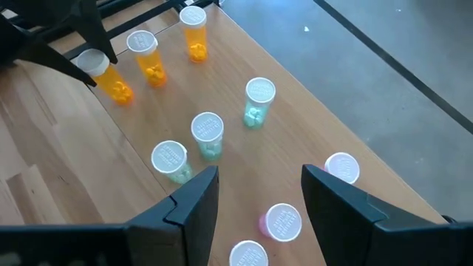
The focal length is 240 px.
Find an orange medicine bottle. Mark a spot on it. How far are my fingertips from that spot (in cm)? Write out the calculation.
Where the fingertips would meet: pixel (264, 174), depth ≈ 10.9 cm
Orange medicine bottle: pixel (94, 65), depth ≈ 21.5 cm
Ahead = object depth - fingertip depth = 21.5 - 10.9 = 10.6 cm
Right of the fingertips ≈ -14.4 cm
Down from the fingertips ≈ -8.0 cm
Distance = √(ahead² + right² + down²) = √(10.6² + (-14.4)² + (-8.0)²) = 19.6 cm
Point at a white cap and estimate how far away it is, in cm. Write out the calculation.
Location: (342, 166)
Opposite edges: (328, 158), (359, 174)
Size in pixels = √((359 - 328)² + (174 - 158)²) = 35 px
Real size ≈ 2.7 cm
Depth = focal length × real size / size in pixels = 240 × 2.7 / 35 = 18.5 cm
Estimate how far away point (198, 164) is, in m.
0.24
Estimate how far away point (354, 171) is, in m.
0.19
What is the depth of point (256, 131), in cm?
26.3
